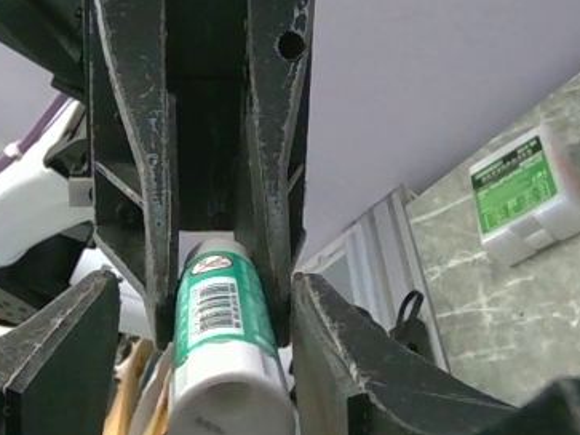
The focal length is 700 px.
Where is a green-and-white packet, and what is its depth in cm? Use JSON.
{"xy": [531, 189], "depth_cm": 60.9}
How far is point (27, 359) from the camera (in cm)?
9.4
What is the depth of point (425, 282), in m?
0.72
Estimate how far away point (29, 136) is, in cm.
43.2
